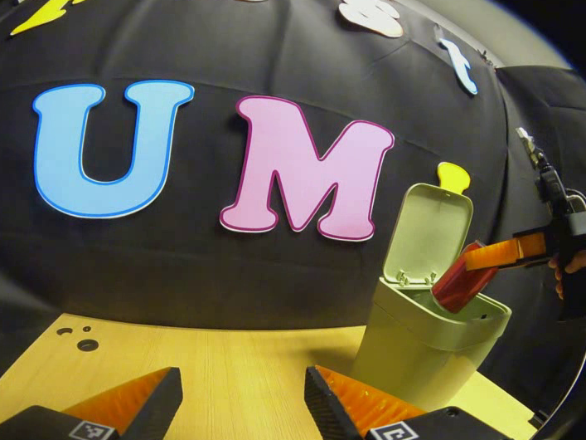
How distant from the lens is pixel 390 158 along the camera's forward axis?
60.9cm

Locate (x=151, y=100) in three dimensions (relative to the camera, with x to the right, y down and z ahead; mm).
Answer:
(-230, -249, 373)

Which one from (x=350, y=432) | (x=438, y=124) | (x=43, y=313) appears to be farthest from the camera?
(x=438, y=124)

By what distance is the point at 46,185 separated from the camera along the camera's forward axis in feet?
1.059

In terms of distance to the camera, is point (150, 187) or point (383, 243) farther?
point (383, 243)

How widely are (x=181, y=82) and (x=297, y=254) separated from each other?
18.58 inches

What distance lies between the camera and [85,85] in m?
0.304

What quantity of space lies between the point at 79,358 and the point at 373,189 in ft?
2.557

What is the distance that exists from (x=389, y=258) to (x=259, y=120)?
0.369 metres

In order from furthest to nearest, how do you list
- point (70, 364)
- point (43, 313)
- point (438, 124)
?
point (438, 124)
point (43, 313)
point (70, 364)

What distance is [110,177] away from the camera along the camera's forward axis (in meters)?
0.384

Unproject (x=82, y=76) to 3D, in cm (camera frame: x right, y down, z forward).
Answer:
(-35.0, -32.0, 29.9)

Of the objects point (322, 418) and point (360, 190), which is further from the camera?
point (360, 190)

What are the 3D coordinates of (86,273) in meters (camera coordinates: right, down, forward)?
(-0.434, 0.119, 0.428)

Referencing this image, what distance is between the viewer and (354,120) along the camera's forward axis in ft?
1.793

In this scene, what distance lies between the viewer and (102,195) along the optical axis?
385mm

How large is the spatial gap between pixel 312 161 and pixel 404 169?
0.888 feet

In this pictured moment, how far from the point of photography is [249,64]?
17.09 inches

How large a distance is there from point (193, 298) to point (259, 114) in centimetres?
46.4

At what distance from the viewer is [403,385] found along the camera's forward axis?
299mm

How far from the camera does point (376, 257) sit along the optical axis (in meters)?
0.632

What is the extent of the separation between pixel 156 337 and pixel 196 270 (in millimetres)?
229
